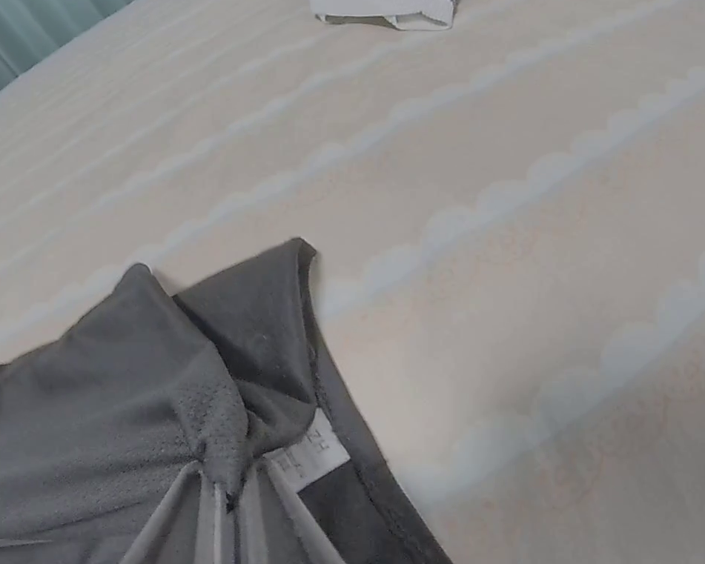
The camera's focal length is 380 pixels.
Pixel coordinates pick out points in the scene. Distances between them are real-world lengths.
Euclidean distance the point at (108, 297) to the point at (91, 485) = 0.08 m.
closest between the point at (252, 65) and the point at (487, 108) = The point at (487, 108).
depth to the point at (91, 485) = 0.11 m.
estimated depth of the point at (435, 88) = 0.22 m.
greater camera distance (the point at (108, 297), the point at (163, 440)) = The point at (108, 297).
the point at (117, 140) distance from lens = 0.28 m.
